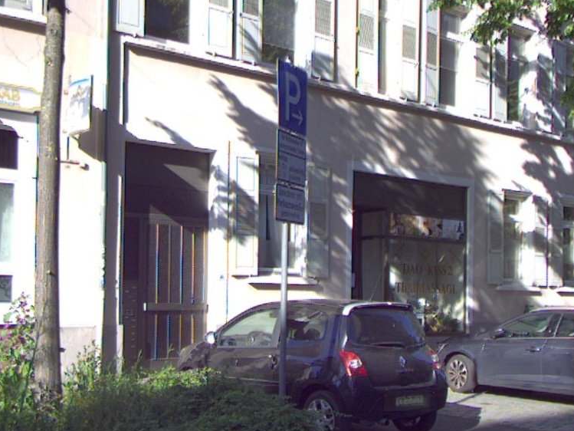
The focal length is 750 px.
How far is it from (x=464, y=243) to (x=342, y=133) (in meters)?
4.57

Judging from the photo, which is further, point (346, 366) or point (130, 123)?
point (130, 123)

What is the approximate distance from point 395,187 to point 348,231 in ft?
4.56

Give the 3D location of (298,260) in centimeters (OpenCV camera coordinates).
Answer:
(20, 87, 1524)

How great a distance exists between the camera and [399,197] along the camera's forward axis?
681 inches

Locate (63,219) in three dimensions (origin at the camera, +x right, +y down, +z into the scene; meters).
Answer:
(-3.62, 0.05, 11.94)

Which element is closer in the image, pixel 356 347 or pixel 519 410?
pixel 356 347

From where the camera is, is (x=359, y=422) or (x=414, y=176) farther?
(x=414, y=176)

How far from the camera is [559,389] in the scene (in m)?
12.9

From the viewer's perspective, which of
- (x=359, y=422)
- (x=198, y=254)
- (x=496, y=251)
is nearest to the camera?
(x=359, y=422)

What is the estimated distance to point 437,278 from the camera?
62.8ft

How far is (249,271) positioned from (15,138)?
4918 millimetres

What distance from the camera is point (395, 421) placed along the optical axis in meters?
8.81

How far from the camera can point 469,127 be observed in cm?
1886

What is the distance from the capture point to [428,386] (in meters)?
8.11

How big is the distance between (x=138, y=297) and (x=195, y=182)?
2.44m

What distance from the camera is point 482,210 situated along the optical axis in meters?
19.0

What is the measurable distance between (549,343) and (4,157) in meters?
8.80

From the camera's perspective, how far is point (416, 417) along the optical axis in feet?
28.0

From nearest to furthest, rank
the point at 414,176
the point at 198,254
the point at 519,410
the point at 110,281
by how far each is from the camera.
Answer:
the point at 519,410 → the point at 110,281 → the point at 198,254 → the point at 414,176

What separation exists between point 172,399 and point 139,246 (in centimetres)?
663

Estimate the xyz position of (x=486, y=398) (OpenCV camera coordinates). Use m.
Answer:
(2.90, 2.60, 11.35)

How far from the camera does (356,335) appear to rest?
25.7ft
